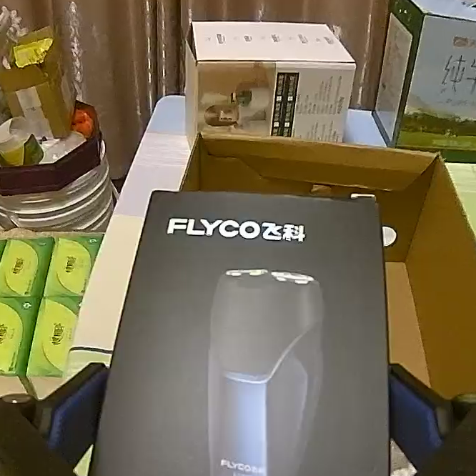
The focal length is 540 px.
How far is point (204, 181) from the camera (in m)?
0.472
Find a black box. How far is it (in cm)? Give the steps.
Location: (246, 390)
Opposite edges: (114, 354), (387, 366)
Apparent size = √((387 - 114)² + (366 - 354)²) = 273 px
True size ≈ 7.4 cm
Depth = focal length · true size / apparent size = 540 · 7.4 / 273 = 14.6 cm
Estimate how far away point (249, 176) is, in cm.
46.4
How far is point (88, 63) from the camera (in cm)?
156.6
